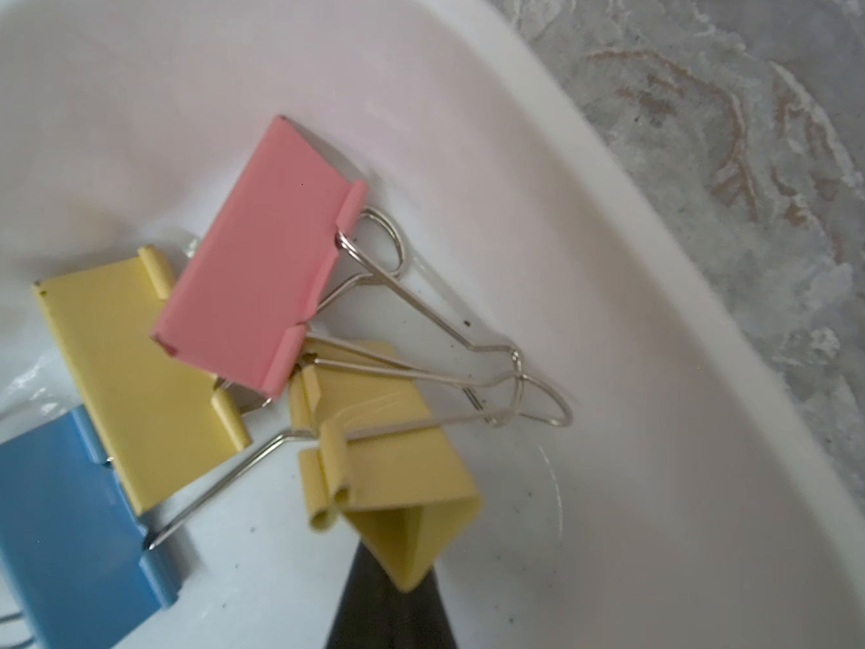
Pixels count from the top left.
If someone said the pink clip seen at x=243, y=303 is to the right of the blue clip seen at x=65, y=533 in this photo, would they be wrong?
no
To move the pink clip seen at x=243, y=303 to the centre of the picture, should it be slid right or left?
right
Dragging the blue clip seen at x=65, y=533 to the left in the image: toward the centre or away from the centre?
away from the centre
